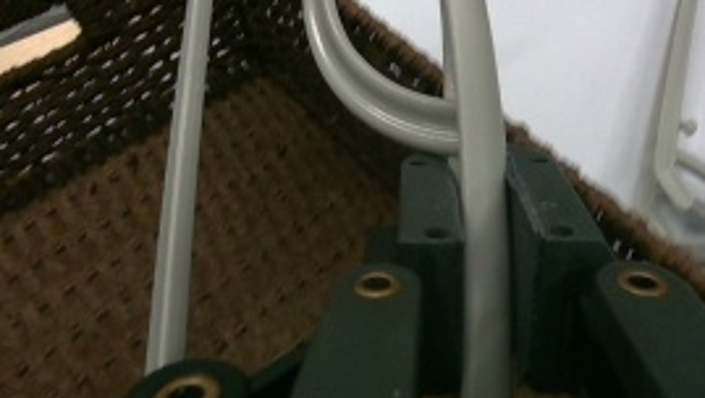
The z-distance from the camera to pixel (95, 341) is 0.288m.
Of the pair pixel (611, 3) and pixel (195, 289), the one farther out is pixel (611, 3).
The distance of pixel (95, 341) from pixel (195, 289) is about 0.048m.
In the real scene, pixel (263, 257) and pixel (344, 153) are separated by 0.077m, point to point.
